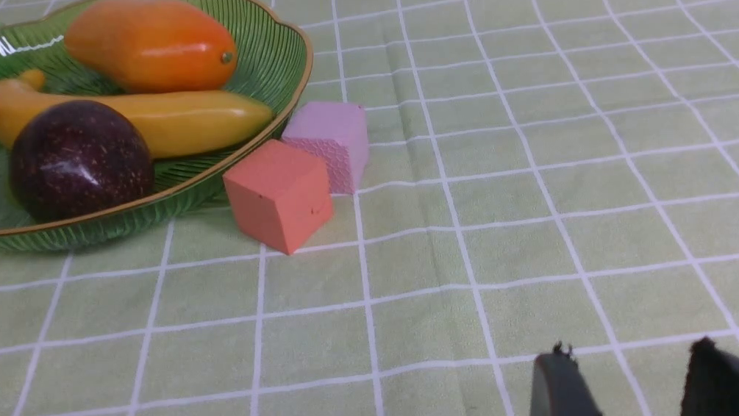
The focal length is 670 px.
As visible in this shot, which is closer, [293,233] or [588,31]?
[293,233]

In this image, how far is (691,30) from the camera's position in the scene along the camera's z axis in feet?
1.470

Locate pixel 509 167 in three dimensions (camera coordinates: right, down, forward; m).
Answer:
(0.075, -0.021, 0.357)

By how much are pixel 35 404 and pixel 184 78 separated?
19.9 cm

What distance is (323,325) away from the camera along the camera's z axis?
0.938ft

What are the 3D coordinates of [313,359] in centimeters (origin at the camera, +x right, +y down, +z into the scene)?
(-2.3, 6.3, 27.2)

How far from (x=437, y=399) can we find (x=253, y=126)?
0.187 meters

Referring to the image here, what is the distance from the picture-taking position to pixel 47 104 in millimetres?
355

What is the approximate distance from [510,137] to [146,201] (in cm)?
19.9

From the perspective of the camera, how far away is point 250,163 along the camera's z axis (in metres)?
0.319

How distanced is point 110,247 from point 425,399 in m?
0.182

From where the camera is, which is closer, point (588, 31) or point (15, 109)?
point (15, 109)

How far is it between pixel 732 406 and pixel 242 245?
0.260 m

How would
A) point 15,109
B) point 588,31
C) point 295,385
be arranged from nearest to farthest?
point 295,385 → point 15,109 → point 588,31

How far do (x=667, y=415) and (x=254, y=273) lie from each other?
184 millimetres

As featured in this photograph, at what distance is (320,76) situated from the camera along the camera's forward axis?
450 millimetres

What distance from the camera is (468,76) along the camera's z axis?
0.432 metres

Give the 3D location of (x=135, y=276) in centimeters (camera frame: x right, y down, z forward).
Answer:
(-11.2, 3.3, 32.0)

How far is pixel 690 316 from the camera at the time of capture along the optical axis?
0.897 ft

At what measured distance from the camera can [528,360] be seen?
263mm

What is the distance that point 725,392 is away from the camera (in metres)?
0.099

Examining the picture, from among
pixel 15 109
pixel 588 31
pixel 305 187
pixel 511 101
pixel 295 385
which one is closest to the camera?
pixel 295 385
